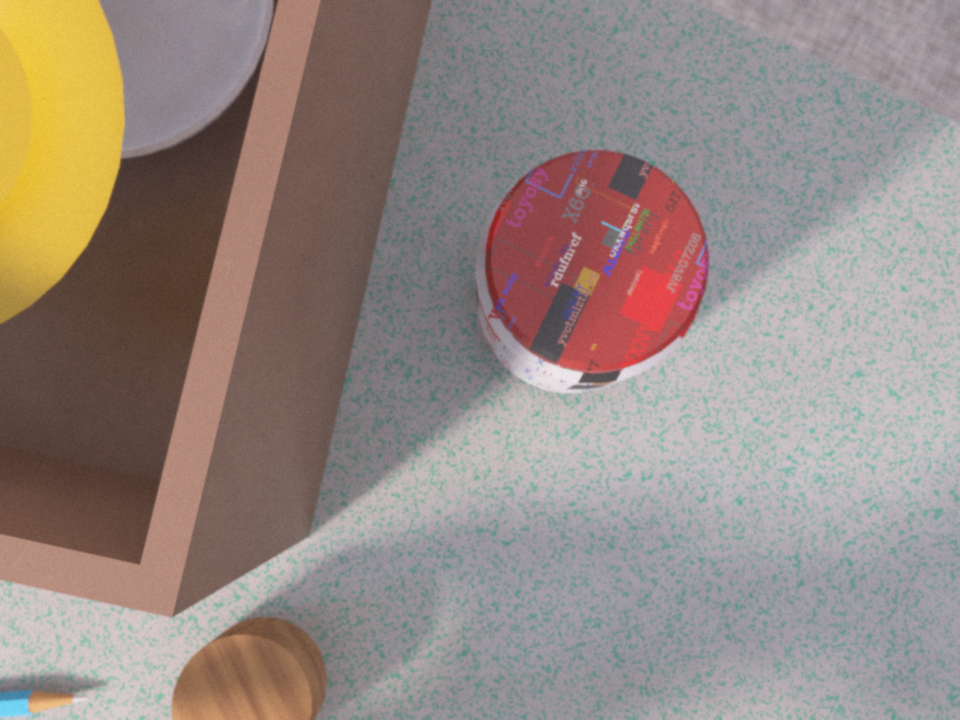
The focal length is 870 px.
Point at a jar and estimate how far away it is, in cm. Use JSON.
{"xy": [589, 271], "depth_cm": 29.4}
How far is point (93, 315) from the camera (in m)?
0.39
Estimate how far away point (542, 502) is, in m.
0.38
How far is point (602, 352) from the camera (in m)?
0.29
